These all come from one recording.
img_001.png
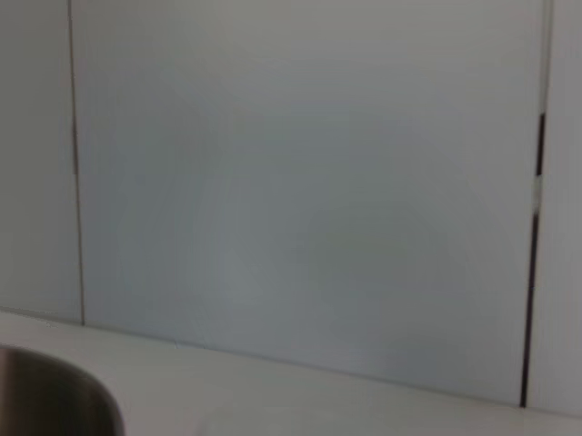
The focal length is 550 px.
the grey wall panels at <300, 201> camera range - 17 inches
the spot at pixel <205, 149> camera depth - 18 inches
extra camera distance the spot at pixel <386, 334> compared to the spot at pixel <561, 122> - 3 inches
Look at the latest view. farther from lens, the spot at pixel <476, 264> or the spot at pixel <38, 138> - The spot at pixel <38, 138>
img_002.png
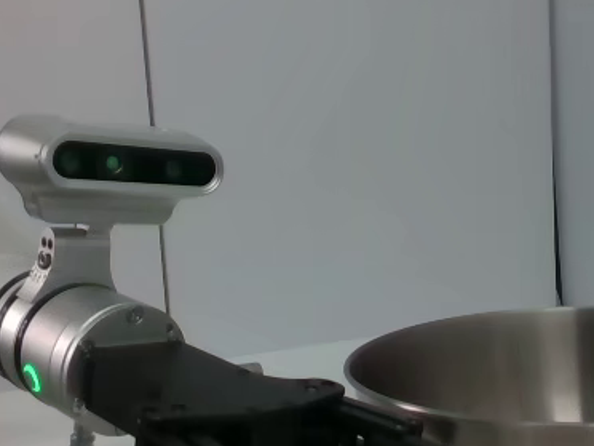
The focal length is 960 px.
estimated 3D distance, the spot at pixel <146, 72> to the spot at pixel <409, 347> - 16 inches
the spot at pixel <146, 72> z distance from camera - 33 inches
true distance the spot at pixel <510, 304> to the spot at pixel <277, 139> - 12 inches
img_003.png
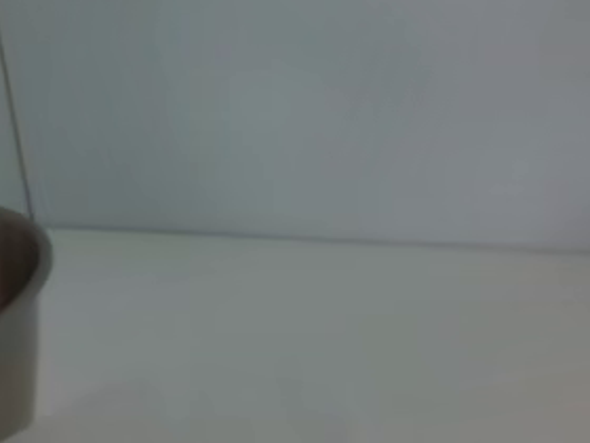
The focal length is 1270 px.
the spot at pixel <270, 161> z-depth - 23 inches
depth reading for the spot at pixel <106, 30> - 24 inches
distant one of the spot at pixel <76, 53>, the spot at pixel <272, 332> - The spot at pixel <76, 53>
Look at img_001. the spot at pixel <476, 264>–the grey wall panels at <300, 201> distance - 6 inches
